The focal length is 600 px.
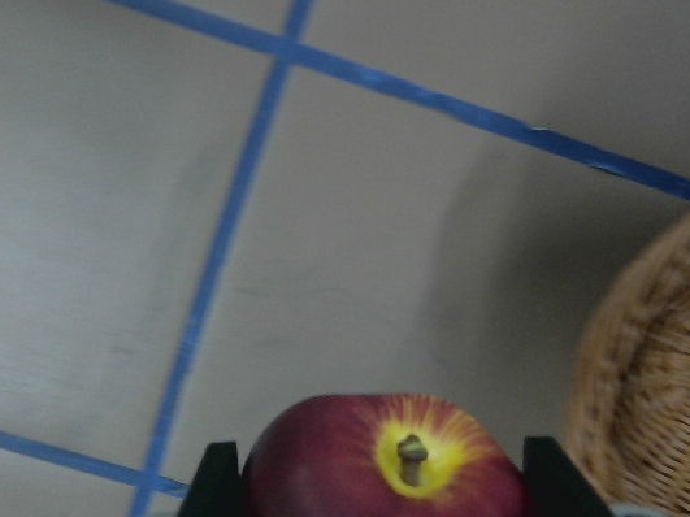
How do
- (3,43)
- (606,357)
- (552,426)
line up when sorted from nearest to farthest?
1. (606,357)
2. (3,43)
3. (552,426)

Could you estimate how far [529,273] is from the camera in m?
0.31

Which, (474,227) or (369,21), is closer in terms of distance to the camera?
(369,21)

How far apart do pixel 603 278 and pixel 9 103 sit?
30.4cm

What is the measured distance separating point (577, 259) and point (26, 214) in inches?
10.86

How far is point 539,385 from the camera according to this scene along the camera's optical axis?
32.1 cm

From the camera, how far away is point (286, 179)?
0.964 feet

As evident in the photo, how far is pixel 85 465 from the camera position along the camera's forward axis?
0.33 metres

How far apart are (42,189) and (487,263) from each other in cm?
22.4

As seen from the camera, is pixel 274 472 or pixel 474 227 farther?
pixel 474 227

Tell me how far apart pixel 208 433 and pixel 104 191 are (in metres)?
0.14

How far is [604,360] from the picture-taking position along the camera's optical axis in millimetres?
249

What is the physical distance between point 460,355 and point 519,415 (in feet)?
0.15

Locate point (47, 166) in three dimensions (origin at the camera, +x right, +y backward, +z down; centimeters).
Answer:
(-14.4, -28.8, -4.4)

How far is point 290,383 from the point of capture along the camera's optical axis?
1.041ft

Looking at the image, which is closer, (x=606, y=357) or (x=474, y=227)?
(x=606, y=357)

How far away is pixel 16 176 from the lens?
0.29 metres

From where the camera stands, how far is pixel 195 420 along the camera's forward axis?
32.0cm

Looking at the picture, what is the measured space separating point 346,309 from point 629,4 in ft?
0.66

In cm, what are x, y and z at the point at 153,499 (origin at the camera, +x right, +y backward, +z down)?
(-10.4, -33.0, 13.2)

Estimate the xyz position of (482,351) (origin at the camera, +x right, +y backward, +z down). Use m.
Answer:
(0.072, -0.316, 0.049)

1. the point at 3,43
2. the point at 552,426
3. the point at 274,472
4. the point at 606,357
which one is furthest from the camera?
the point at 552,426

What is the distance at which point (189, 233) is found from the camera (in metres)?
0.30
